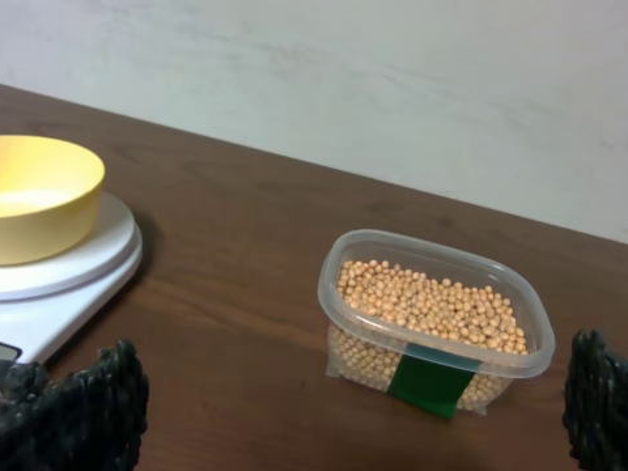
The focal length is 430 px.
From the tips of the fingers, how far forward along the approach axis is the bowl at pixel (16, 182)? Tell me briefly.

Approx. 239 mm.

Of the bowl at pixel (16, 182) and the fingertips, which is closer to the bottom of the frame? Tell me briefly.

The fingertips are nearer the bottom of the frame than the bowl at pixel (16, 182).

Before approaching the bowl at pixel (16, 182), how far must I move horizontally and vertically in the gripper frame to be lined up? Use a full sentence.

Move the gripper 259 mm to the left and 28 mm down.

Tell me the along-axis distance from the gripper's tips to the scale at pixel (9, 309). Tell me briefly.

Roughly 151 mm.

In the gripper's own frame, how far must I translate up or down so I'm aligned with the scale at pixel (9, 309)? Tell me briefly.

Shift 85 mm down.

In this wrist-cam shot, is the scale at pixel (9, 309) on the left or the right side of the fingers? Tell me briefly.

The scale at pixel (9, 309)? left.

